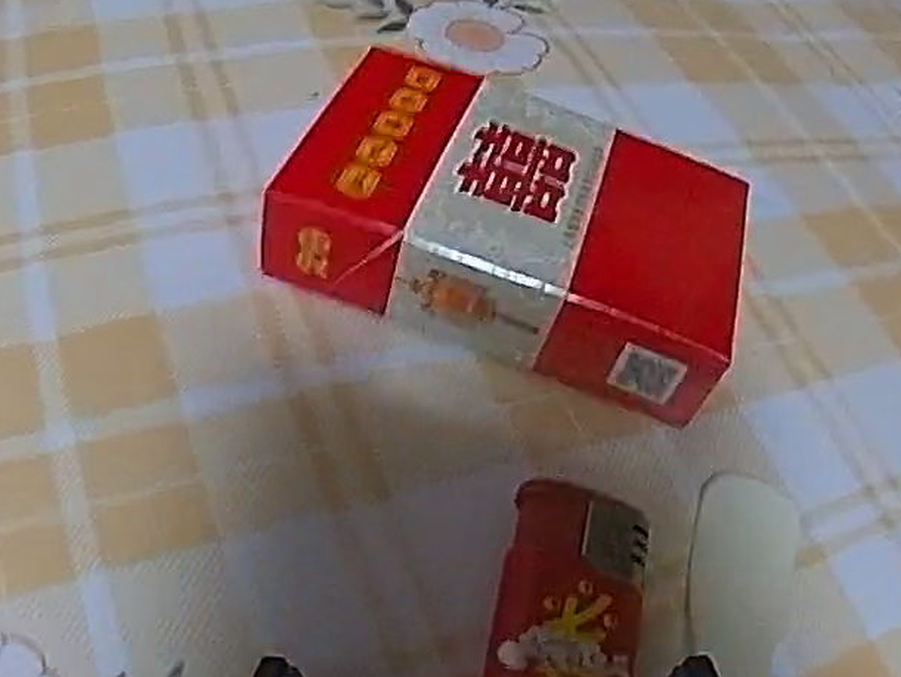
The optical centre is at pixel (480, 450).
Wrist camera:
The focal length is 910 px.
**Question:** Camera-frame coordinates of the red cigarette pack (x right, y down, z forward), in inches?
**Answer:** (0.1, -1.6, 6.3)

